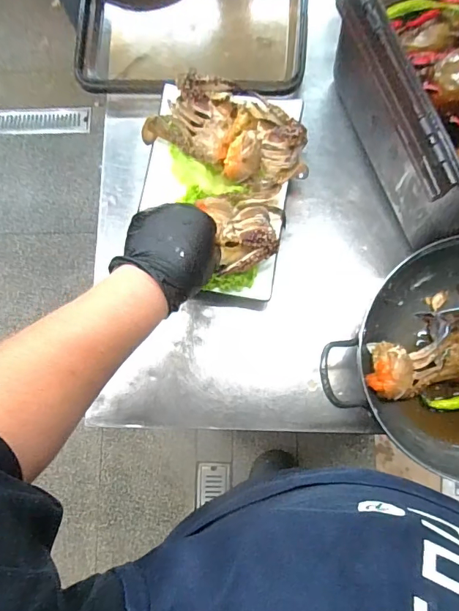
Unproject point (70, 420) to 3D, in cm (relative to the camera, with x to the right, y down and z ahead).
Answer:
(-12.3, 9.0, 31.8)

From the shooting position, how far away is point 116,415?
1.616ft

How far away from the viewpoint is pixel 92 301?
1.147 feet

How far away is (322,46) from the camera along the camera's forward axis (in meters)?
0.603

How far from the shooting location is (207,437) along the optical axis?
1201mm

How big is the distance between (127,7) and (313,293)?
467 millimetres

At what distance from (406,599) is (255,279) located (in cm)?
34.9

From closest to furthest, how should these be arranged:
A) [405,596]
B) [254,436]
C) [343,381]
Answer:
[405,596] → [343,381] → [254,436]

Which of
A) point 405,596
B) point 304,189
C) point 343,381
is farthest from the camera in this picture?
point 304,189

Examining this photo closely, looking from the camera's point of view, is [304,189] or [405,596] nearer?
[405,596]

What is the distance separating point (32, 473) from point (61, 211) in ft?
4.177

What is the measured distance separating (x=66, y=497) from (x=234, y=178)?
1.092 meters

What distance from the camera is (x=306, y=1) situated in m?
0.608

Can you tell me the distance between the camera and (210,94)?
0.540 metres

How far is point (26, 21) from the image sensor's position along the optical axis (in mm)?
1705

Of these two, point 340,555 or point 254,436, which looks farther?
point 254,436

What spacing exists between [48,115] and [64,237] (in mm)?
438

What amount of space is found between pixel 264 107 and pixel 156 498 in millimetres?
1040

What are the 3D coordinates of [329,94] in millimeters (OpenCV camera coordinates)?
(129, -265, 593)

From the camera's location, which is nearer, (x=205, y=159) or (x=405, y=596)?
(x=405, y=596)

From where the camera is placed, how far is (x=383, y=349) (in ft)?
1.510

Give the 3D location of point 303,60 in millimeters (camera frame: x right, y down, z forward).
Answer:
(92, -301, 585)

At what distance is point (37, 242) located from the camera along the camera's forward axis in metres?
1.397
